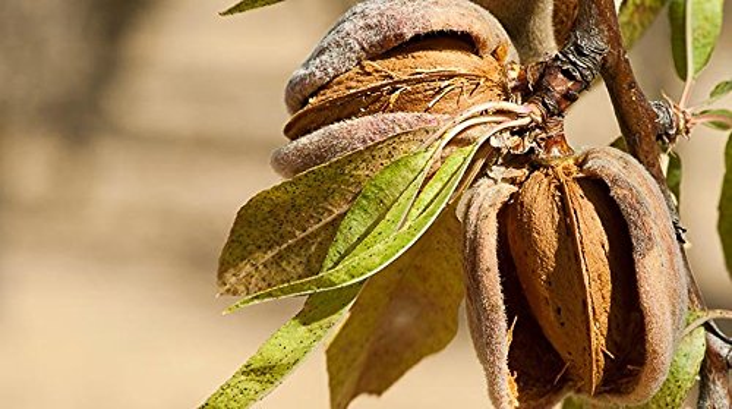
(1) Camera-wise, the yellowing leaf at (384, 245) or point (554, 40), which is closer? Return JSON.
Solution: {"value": "yellowing leaf at (384, 245)"}
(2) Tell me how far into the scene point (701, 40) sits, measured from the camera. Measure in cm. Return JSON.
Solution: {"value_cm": 39.3}
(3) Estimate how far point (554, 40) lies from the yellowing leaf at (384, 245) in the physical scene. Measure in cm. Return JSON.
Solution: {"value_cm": 7.1}
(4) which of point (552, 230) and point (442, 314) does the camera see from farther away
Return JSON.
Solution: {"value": "point (442, 314)"}
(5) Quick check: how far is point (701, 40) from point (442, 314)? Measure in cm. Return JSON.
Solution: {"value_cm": 8.2}
